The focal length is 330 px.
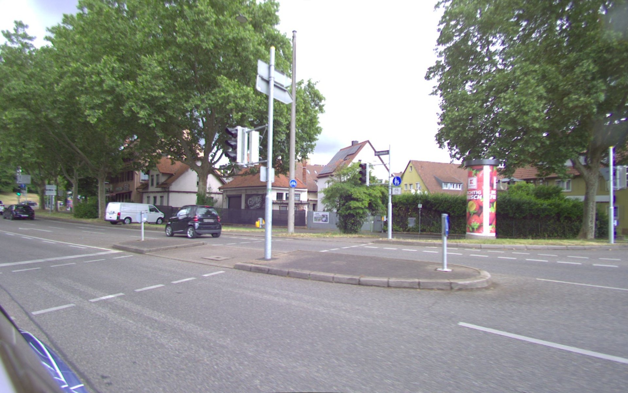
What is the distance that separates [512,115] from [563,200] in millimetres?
20728

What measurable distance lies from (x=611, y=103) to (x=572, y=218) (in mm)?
15056

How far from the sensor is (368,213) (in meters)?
22.6

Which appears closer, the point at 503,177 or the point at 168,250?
the point at 168,250

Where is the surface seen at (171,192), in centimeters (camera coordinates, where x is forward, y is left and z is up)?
(3758, 1580, 35)

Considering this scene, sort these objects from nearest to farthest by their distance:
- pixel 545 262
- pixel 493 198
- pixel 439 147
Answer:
1. pixel 545 262
2. pixel 493 198
3. pixel 439 147

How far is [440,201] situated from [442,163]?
1379 inches

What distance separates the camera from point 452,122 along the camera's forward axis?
62.9 ft

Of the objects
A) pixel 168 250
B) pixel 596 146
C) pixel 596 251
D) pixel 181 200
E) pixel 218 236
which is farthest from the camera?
pixel 181 200

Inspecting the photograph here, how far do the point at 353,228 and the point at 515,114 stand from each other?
11.2 m

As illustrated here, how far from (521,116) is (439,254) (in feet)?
29.5

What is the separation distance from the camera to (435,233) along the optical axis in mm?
28688

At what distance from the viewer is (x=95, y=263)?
853cm

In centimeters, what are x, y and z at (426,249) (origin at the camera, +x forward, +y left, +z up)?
(1160, -418, -185)

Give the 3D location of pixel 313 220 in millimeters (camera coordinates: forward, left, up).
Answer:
(31408, -435, -2339)

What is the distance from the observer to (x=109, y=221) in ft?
91.2

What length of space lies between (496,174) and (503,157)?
1029mm

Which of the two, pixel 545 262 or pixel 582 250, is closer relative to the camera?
pixel 545 262

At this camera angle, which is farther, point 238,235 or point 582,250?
point 238,235

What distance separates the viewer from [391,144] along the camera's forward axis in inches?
554

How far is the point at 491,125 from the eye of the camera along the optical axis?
18.4 m

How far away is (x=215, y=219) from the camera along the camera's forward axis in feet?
47.8

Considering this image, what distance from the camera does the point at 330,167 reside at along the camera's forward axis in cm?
2310
